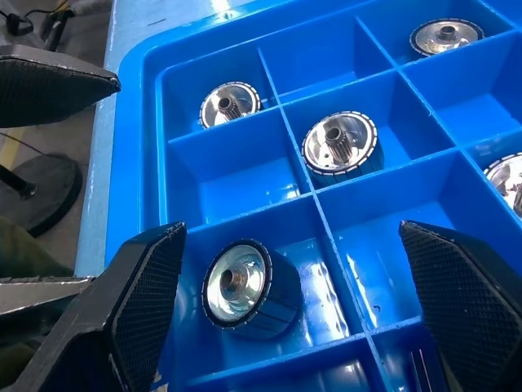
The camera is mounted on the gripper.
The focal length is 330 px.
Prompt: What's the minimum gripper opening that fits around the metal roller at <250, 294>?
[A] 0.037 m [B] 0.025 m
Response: A

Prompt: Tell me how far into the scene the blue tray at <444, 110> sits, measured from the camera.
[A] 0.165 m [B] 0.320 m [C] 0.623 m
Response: A

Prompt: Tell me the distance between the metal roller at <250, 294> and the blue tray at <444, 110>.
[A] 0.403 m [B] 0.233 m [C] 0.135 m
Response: C

